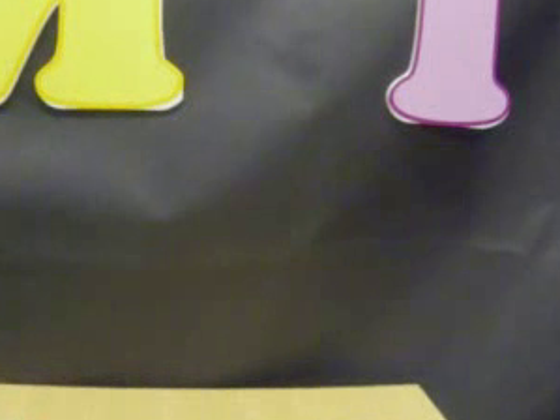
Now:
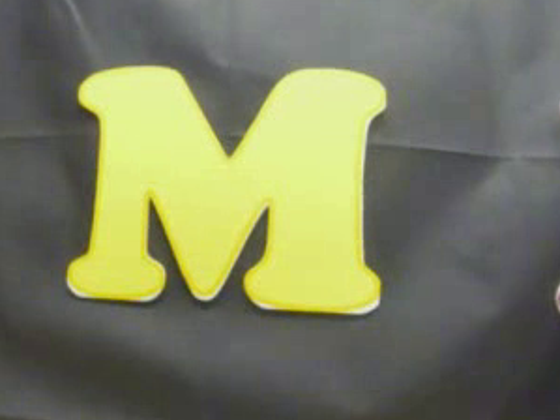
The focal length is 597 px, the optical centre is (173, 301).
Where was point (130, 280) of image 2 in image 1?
out of view
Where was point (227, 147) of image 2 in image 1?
out of view
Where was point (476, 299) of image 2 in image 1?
[293, 95]
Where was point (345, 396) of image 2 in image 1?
[148, 202]
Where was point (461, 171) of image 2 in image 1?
out of view
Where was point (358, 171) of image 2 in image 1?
out of view
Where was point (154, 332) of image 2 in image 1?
out of view
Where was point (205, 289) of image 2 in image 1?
out of view
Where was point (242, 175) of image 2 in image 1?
out of view
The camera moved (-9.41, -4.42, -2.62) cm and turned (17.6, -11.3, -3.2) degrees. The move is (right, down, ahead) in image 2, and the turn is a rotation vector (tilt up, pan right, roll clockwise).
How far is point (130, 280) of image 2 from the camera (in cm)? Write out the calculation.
Match in image 1: out of view, so can't triangulate
Depth ≈ 67.6 cm
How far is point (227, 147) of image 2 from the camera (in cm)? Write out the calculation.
Match in image 1: out of view, so can't triangulate
Depth ≈ 65.6 cm
